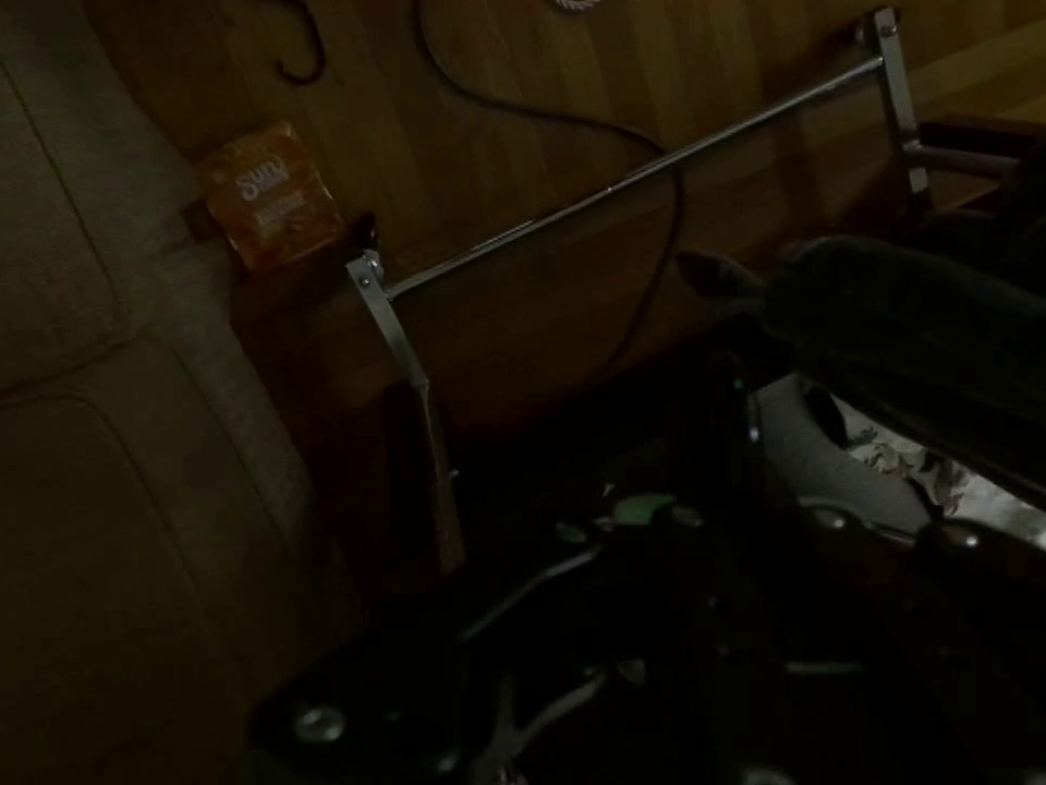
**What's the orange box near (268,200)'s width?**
Best guess: 13 centimeters.

